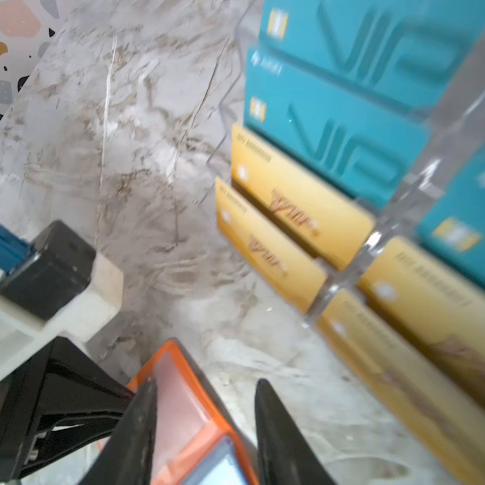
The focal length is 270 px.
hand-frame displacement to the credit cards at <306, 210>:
Right 0.050 metres, up 0.040 metres, forward 0.062 metres.
